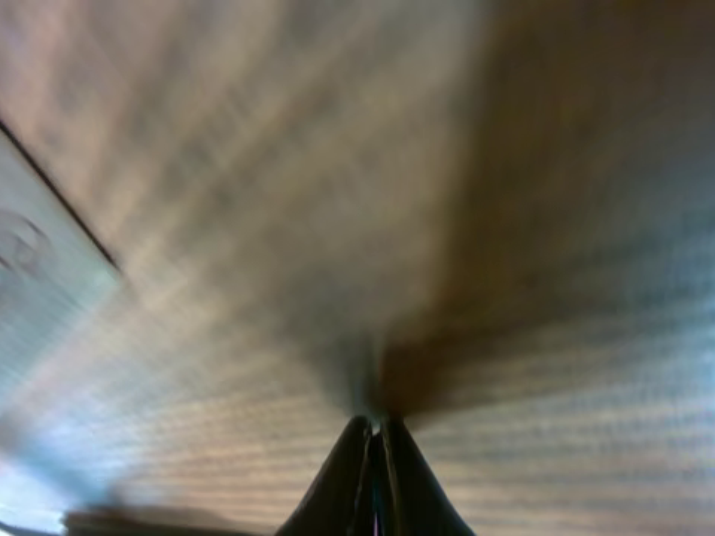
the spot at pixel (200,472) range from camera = 16.8 cm
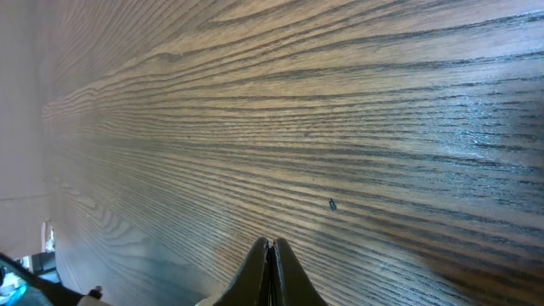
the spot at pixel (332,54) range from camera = 10.8 cm
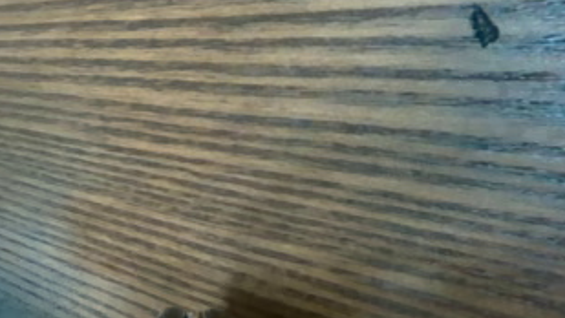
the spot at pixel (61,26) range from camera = 11.5 cm
